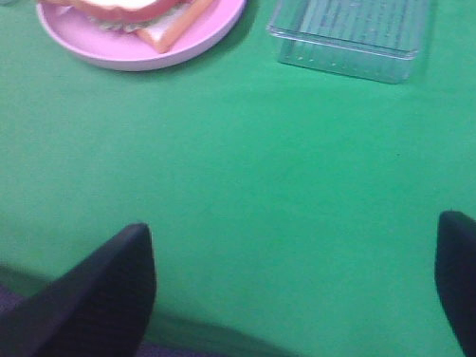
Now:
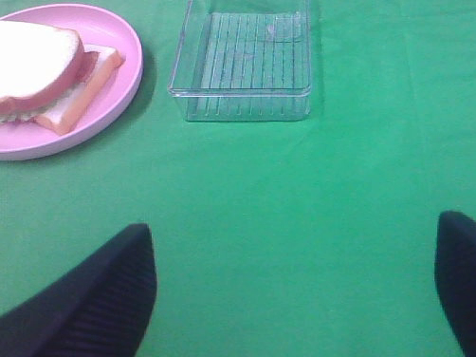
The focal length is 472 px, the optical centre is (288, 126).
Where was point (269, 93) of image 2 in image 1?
[369, 50]
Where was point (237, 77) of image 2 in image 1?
[339, 25]
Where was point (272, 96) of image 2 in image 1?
[372, 53]
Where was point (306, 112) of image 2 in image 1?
[404, 76]
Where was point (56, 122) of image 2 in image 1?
[156, 38]
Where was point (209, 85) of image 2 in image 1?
[307, 29]
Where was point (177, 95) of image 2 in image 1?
[274, 34]
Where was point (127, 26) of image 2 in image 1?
out of view
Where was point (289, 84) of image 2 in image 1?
[392, 43]
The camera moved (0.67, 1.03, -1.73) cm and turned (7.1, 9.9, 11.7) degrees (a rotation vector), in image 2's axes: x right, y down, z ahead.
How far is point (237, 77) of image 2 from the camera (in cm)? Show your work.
In image 1: (339, 25)
Lens distortion: small
With the camera's turn undone = (339, 25) rotated by (-7.1, -9.9, -11.7) degrees = (242, 85)
Shift in y = 85 - 77 = 8 px, too small to triangulate
Depth by eye ≈ 50.3 cm
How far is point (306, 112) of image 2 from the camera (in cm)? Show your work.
In image 1: (404, 76)
Lens distortion: small
With the camera's turn undone = (404, 76) rotated by (-7.1, -9.9, -11.7) degrees = (314, 121)
Shift in y = 121 - 112 = 9 px, too small to triangulate
Depth by eye ≈ 46.2 cm
